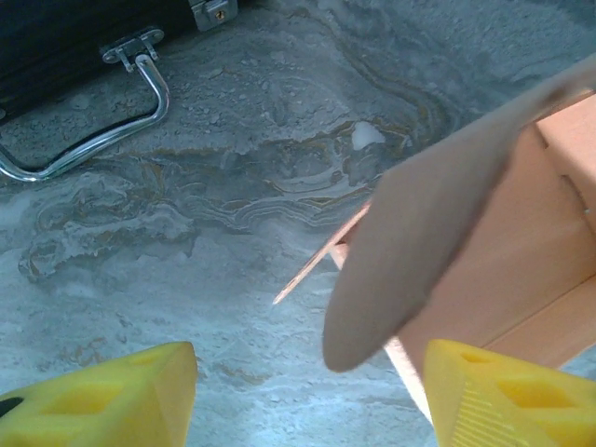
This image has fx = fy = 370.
If you flipped this picture across its horizontal axis, on which side of the bent metal handle would the metal latch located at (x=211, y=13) be: right or left? Answer: right
If you rotated this photo by 180 degrees, would the metal latch be the lower of the two, compared with the bent metal handle? Answer: yes
Would the claim 'the metal latch sits to the left of the bent metal handle from the camera's view' be accurate? Answer: no
Suppose a haze effect is added that grows stronger toward the top of the picture; which of the bent metal handle or the metal latch looks hazier? Answer: the metal latch
